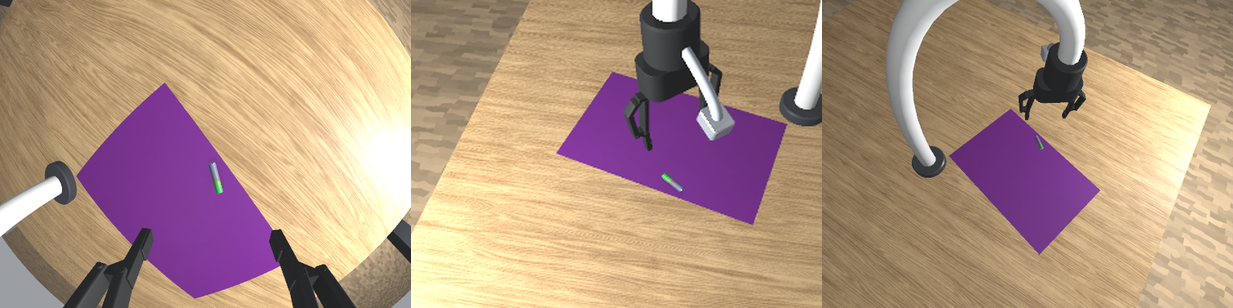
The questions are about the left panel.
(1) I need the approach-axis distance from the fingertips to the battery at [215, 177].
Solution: 127 millimeters.
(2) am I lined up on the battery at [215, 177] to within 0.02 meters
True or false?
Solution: True.
